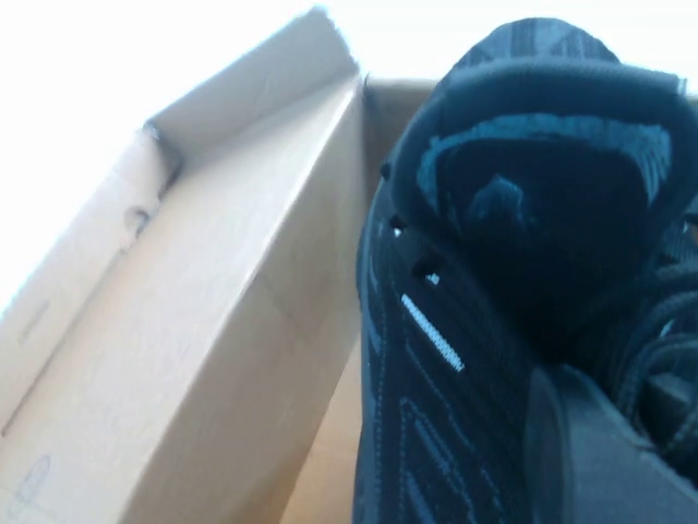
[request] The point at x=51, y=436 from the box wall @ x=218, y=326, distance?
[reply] 12 cm
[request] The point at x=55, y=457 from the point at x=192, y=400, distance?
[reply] 9 cm
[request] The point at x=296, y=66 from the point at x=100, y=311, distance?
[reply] 19 cm
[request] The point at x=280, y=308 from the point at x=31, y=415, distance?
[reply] 17 cm
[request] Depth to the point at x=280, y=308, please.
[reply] 32 cm
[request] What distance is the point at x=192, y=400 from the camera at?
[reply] 27 cm
